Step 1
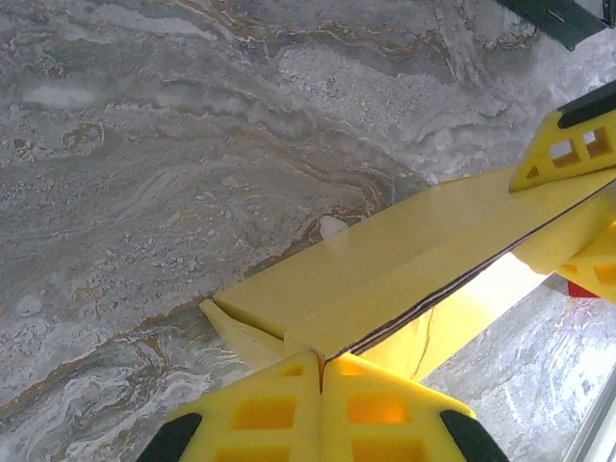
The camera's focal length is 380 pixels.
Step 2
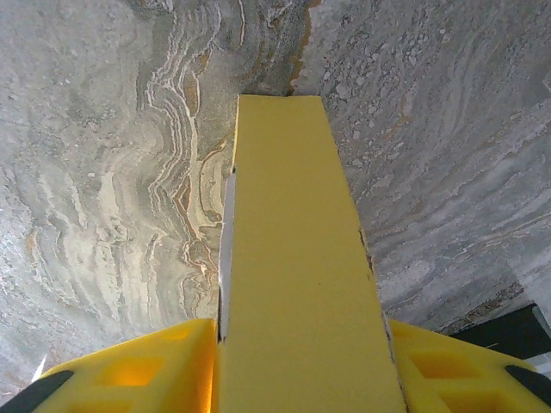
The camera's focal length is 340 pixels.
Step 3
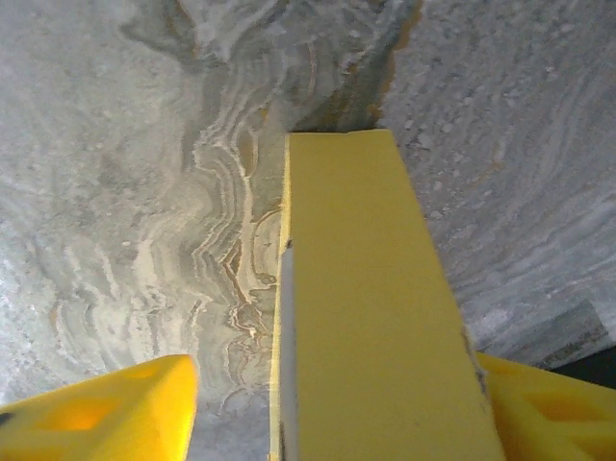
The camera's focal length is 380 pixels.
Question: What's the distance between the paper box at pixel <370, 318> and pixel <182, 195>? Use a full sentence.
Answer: The real-world distance between the paper box at pixel <370, 318> and pixel <182, 195> is approximately 80 millimeters.

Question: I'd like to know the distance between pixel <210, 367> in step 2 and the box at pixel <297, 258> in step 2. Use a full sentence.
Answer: The distance from pixel <210, 367> in step 2 to the box at pixel <297, 258> in step 2 is 39 millimeters.

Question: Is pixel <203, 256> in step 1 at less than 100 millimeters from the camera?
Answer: No

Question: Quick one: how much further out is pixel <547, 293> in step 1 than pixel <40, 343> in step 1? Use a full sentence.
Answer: The extra depth of pixel <547, 293> in step 1 over pixel <40, 343> in step 1 is 156 millimeters.

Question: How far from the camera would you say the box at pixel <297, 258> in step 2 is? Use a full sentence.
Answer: The box at pixel <297, 258> in step 2 appears at a camera distance of 74 millimeters.

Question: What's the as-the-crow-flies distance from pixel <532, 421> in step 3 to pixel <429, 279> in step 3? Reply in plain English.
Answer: Straight-line distance, pixel <532, 421> in step 3 to pixel <429, 279> in step 3: 28 millimeters.

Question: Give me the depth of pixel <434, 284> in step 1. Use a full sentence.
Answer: Relative to the camera, pixel <434, 284> in step 1 sits at a depth of 111 millimeters.

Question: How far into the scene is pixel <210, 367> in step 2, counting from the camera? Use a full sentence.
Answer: The camera is separated from pixel <210, 367> in step 2 by 86 millimeters.

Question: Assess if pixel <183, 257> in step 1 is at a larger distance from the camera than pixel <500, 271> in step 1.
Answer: Yes

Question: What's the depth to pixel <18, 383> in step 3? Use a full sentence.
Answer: Pixel <18, 383> in step 3 appears at a camera distance of 194 millimeters.

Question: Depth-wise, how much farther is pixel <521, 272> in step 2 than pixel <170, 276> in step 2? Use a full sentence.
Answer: From the camera, pixel <521, 272> in step 2 is more distant than pixel <170, 276> in step 2 by 62 millimeters.

